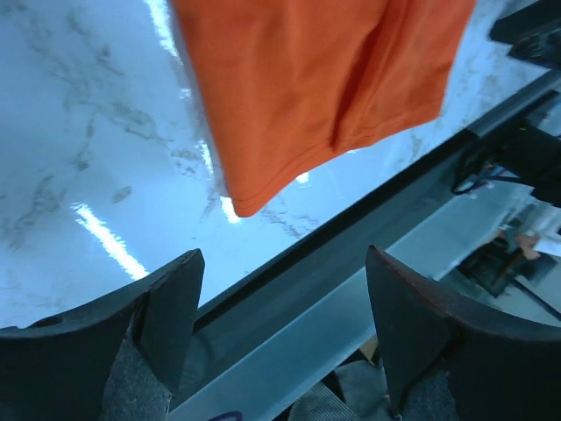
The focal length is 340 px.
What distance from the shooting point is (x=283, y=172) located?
209 millimetres

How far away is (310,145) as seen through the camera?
0.213m

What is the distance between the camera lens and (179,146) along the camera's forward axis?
166 mm

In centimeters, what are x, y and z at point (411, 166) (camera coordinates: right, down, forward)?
(13.1, -4.7, 35.6)

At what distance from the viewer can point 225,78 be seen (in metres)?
0.144

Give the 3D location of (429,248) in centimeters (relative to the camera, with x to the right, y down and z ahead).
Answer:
(25.2, 6.4, 60.1)

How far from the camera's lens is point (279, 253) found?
0.294 m

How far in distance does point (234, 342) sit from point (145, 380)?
27.5 cm

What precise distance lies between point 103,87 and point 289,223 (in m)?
0.172

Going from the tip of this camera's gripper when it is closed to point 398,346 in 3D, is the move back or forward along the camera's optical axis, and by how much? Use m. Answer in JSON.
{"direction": "back", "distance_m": 0.046}

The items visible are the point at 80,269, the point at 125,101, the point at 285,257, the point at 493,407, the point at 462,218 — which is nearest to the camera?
the point at 493,407

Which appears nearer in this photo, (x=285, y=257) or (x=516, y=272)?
(x=285, y=257)

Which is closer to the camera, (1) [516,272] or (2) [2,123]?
(2) [2,123]

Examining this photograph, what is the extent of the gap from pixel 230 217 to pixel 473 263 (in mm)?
3516

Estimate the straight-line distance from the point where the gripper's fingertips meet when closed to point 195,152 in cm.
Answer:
7.0

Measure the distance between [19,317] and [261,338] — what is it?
25.1 centimetres

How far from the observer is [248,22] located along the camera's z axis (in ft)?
0.456

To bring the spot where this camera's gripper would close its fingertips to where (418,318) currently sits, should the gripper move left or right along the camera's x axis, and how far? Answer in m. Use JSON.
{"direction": "right", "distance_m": 0.036}

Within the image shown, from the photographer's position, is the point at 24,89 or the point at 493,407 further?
the point at 24,89

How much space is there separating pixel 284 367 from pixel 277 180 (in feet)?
1.337

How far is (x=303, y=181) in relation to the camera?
249 mm

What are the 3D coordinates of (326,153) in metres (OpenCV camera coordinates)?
(0.027, -0.038, 0.225)

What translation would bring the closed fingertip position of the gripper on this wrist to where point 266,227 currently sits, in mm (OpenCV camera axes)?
(-13, -7, 109)

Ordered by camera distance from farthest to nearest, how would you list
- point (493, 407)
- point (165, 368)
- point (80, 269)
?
point (80, 269)
point (165, 368)
point (493, 407)

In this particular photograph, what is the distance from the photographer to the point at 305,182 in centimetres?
25.1

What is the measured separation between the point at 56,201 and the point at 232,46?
99 millimetres

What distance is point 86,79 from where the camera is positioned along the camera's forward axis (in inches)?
4.88
